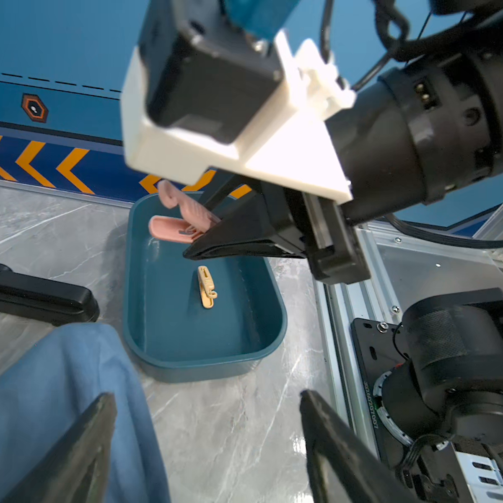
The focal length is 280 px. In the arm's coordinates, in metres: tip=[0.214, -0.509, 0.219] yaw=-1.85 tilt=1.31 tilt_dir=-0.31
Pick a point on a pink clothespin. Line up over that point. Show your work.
Pink clothespin: at (183, 229)
Going straight down, the gripper lands: below the image
Gap right in the image ≈ -0.015 m
Gap up in the image ≈ 0.100 m
Image right, in the arm's axes = (cos(yaw), sin(yaw)) = (cos(-1.85), sin(-1.85)) = (-0.276, -0.961)
Image up, in the arm's axes = (-sin(yaw), cos(yaw)) = (0.961, -0.276)
Move = gap right · image right + gap up · image up = -0.015 · (-0.276, -0.961) + 0.100 · (0.961, -0.276) = (0.100, -0.013) m
Target = tip + move = (0.214, -0.509) + (0.100, -0.013) = (0.314, -0.522) m
Distance to move = √(0.100² + (-0.013)²) = 0.101 m
Lined up to begin with (within 0.02 m)? 0.101 ≥ 0.02, so no
